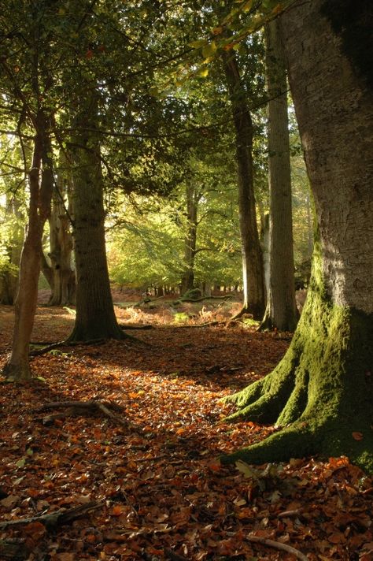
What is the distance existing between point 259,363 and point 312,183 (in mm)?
4256

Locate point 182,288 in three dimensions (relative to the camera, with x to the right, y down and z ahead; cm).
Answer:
(-26, 50, 2489)

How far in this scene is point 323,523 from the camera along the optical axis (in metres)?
2.61

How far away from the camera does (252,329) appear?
1097cm

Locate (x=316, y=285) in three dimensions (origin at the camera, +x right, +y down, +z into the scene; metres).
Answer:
(1.26, 0.05, 3.98)

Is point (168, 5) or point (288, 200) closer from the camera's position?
point (168, 5)

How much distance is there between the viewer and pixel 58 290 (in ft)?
71.9

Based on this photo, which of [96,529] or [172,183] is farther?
[172,183]

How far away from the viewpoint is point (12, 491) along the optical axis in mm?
3141

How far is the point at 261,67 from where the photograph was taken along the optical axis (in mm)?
6684

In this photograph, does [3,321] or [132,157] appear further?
[3,321]

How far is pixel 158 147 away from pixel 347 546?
5.04 m

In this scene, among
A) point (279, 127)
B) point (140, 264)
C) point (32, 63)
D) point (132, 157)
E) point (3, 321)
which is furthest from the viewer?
point (140, 264)

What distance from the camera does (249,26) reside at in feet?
9.02

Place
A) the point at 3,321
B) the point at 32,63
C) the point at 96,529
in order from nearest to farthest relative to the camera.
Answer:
the point at 96,529 < the point at 32,63 < the point at 3,321

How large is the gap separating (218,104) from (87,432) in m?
4.98

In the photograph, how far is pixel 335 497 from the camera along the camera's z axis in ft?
9.21

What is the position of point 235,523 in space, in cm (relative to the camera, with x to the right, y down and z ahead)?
(32, 159, 270)

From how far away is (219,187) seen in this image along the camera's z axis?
18.3 m

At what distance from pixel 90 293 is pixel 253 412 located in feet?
19.5

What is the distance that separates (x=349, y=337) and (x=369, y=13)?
106 inches

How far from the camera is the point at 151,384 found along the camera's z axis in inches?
243

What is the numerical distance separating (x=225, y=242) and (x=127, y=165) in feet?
52.5
